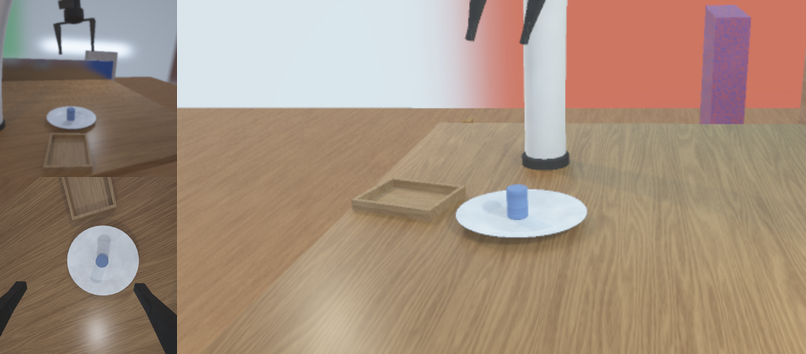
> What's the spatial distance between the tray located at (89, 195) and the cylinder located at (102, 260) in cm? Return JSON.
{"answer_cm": 17.8}
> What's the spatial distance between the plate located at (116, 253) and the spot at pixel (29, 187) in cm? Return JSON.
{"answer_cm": 31.0}
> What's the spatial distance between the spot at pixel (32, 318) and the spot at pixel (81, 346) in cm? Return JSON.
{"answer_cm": 19.3}
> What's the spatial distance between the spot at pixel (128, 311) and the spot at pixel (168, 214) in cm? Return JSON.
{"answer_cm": 28.9}
